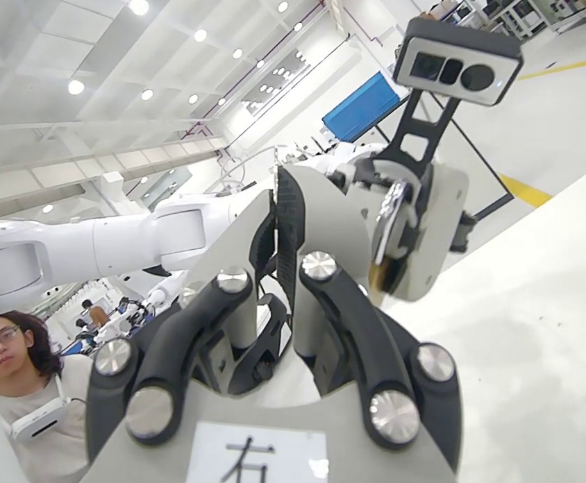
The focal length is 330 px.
Please compare the spot at pixel (354, 103) and the spot at pixel (228, 154) and say which is nearer to the camera.
(A) the spot at pixel (354, 103)
(B) the spot at pixel (228, 154)
A
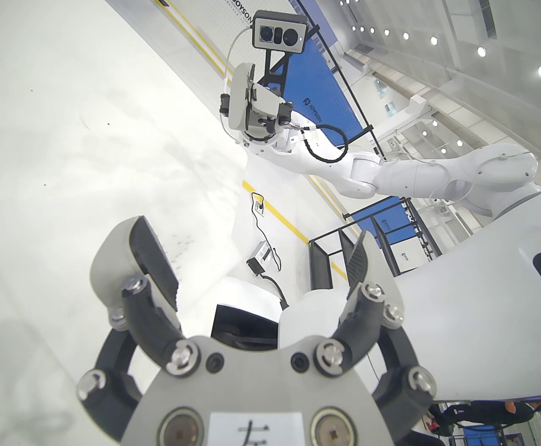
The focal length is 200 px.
Please compare the spot at pixel (250, 176) and the spot at pixel (86, 217) and say which is nearer to the camera.
(A) the spot at pixel (250, 176)
(B) the spot at pixel (86, 217)
B
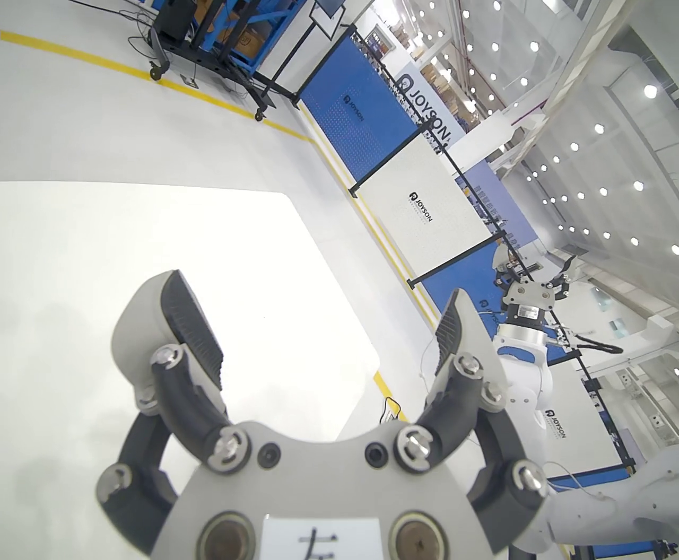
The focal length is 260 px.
Please compare the spot at pixel (478, 295) and the spot at pixel (274, 160) and say which is nearer to the camera.
(A) the spot at pixel (478, 295)
(B) the spot at pixel (274, 160)
B
